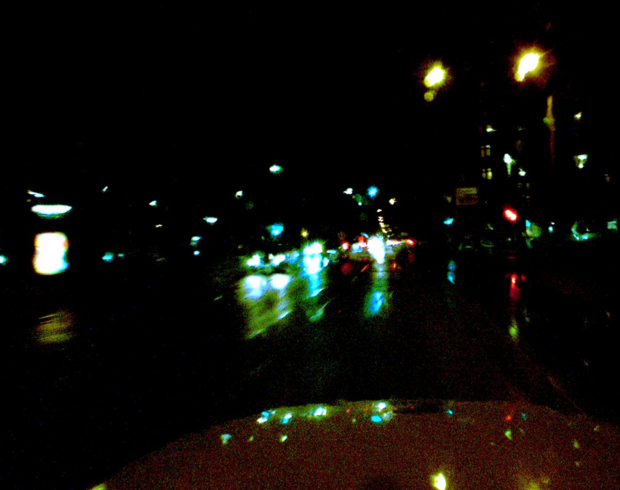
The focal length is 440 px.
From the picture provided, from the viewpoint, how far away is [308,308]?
30.9 feet

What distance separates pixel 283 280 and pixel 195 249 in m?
20.0

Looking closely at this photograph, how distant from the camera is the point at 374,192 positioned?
37792 mm

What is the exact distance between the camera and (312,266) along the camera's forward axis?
27877 millimetres

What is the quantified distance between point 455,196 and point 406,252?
10.9 metres

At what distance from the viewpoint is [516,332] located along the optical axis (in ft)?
20.0

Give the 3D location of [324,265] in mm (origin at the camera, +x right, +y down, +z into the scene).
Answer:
(934, 1277, 27890)

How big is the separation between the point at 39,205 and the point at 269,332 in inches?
865

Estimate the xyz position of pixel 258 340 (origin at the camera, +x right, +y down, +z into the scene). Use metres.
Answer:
(-0.73, 1.40, 6.85)

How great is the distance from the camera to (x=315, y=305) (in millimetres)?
9951

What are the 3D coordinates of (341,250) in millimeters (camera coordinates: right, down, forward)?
(1992, 360, 27755)

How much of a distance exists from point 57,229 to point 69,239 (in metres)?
0.65

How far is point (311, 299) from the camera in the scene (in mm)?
10873

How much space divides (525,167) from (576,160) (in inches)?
272

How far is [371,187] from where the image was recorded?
37711mm

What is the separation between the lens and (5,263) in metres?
42.8

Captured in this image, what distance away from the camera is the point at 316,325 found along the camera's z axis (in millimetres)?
7623
